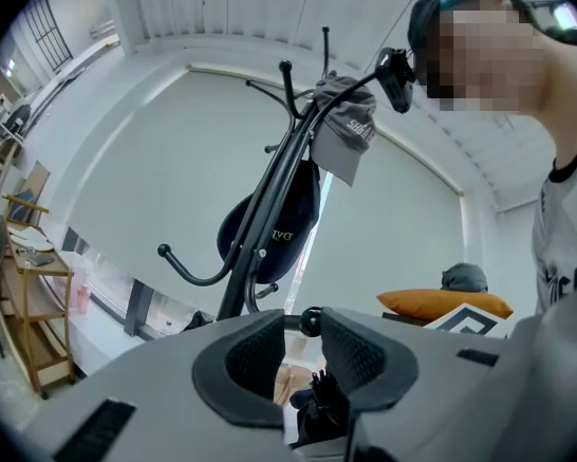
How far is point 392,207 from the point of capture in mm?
1080

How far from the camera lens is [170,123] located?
0.962 metres

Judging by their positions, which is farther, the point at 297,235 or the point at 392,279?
the point at 392,279

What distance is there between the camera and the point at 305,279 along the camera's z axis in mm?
845

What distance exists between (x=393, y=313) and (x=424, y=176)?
1.501 metres

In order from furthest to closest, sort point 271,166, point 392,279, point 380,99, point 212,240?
point 380,99
point 392,279
point 212,240
point 271,166

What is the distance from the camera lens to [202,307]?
0.736 metres

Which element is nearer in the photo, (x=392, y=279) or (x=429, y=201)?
(x=392, y=279)

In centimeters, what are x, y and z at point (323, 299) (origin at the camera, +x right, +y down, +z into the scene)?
(19.5, 38.7, 83.3)

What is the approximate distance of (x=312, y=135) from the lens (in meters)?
0.283

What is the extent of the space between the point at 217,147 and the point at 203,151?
95 mm

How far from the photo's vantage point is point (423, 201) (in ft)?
3.873

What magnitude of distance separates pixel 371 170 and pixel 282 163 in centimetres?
115.0

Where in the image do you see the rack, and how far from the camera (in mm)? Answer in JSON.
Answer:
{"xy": [273, 200], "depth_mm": 241}

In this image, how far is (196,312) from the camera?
2.366 feet

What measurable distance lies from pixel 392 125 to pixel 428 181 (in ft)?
2.270

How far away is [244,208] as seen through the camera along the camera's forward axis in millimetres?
264

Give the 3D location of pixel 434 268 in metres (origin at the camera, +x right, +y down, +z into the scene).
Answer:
(1.262, 0.319, 1.037)
